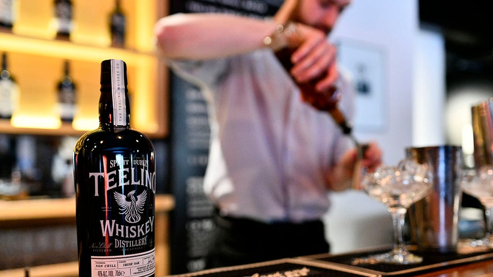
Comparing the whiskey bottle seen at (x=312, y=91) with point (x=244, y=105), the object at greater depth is point (x=244, y=105).
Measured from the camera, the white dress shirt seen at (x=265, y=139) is 2.04 meters away.
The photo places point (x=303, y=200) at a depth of 1.99 meters.
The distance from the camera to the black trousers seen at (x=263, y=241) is 1.92 meters.
